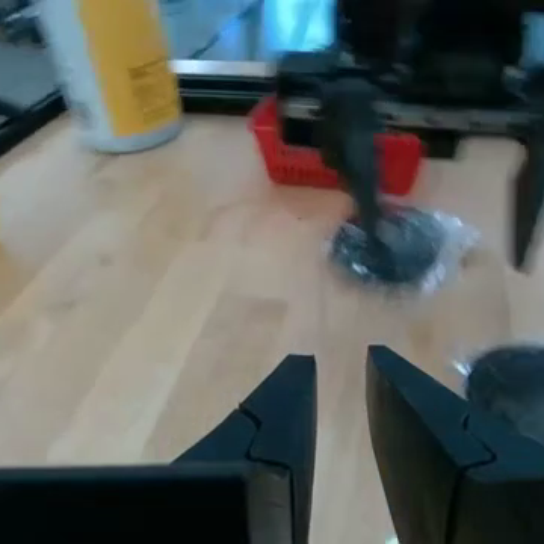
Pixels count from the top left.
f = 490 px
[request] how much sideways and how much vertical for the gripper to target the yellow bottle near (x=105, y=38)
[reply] 17.7 cm to the left and 10.8 cm up.
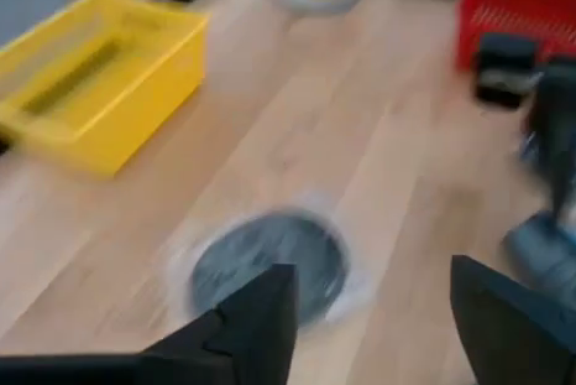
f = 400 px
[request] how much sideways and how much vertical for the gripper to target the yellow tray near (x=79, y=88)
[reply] 22.9 cm to the left and 3.0 cm up.
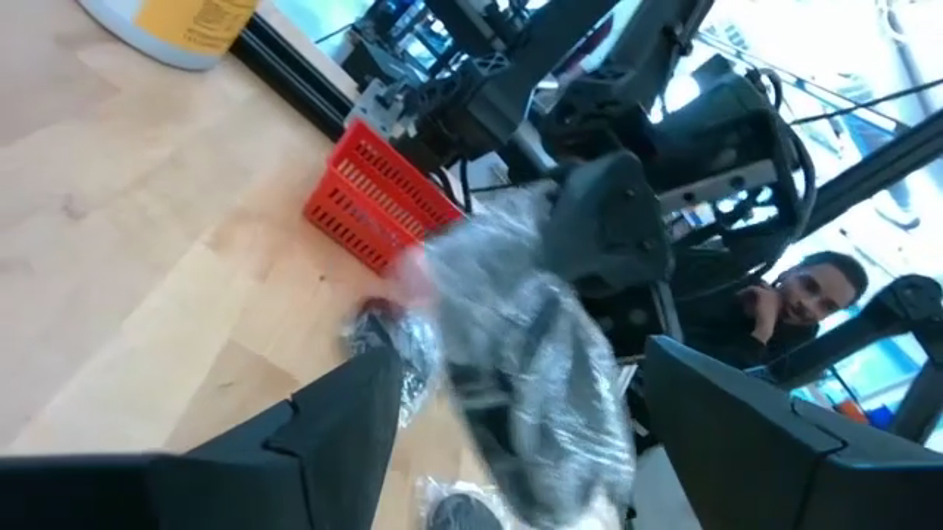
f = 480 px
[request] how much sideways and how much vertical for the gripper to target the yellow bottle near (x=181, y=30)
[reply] 23.1 cm to the left and 10.4 cm up.
